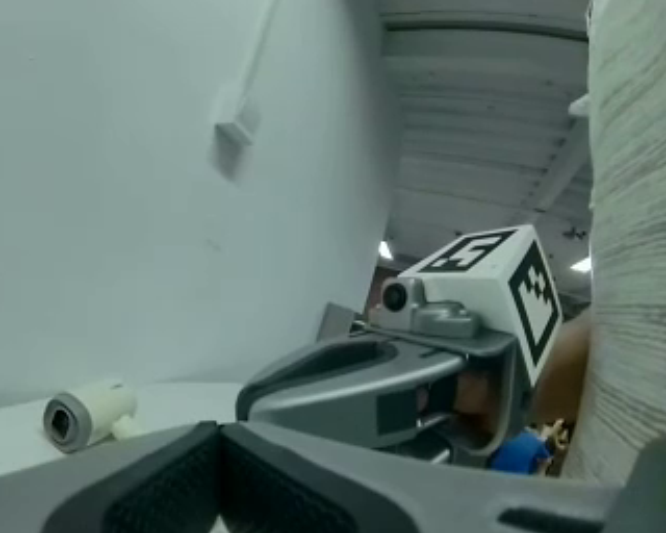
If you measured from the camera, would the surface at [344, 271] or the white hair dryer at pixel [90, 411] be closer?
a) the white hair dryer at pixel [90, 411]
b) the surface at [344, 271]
a
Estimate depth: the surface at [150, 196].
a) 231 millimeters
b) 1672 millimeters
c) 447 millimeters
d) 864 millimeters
c
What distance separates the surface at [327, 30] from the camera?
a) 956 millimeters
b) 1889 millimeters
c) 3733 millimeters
a
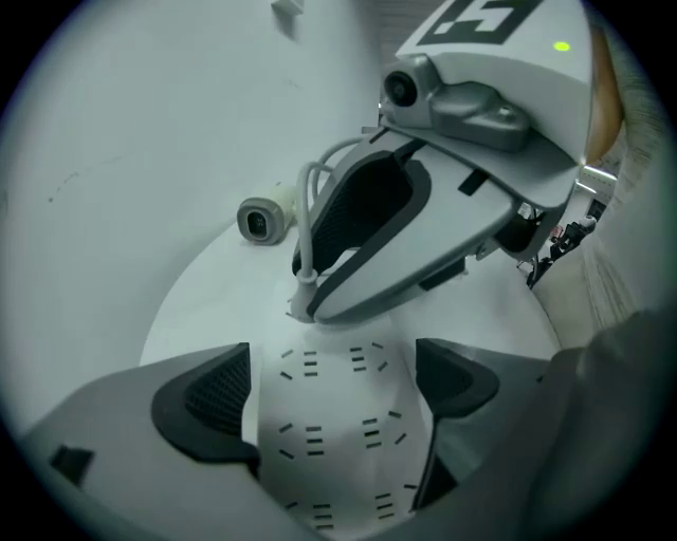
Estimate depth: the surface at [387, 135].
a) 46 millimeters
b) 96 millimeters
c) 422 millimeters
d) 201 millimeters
b
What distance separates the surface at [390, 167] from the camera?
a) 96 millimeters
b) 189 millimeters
a
